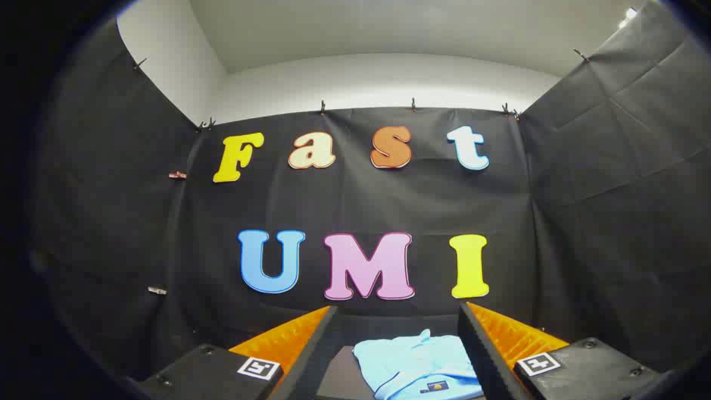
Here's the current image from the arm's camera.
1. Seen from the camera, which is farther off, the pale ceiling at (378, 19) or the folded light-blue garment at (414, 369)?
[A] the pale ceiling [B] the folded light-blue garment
A
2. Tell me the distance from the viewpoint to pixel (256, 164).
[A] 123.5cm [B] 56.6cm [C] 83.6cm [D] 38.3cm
A
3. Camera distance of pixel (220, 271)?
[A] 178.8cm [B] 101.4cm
B
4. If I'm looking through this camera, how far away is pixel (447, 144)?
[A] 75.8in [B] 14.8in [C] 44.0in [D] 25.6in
C
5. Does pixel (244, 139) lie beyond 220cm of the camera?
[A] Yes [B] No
B
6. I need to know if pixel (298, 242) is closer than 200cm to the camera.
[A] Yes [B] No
A
